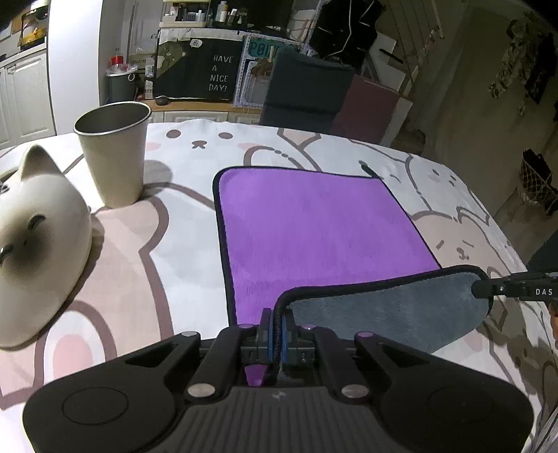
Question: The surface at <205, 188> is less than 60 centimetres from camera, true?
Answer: yes

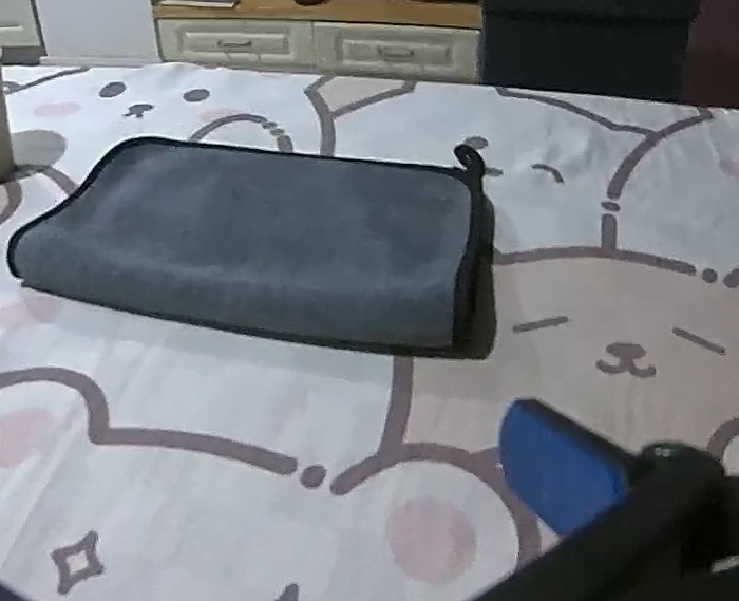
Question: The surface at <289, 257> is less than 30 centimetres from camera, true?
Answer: no

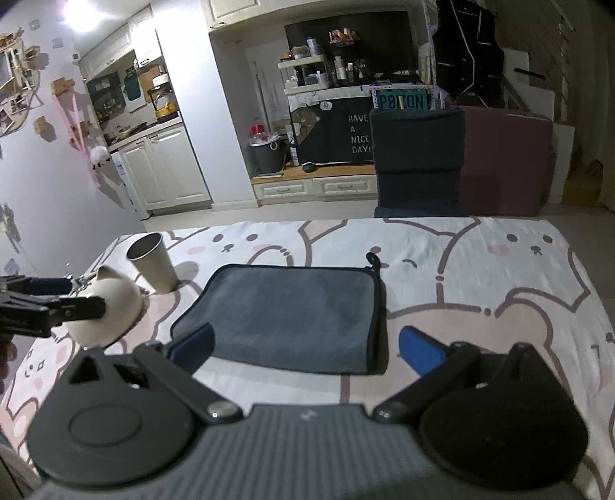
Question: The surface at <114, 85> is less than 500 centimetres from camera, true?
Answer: yes

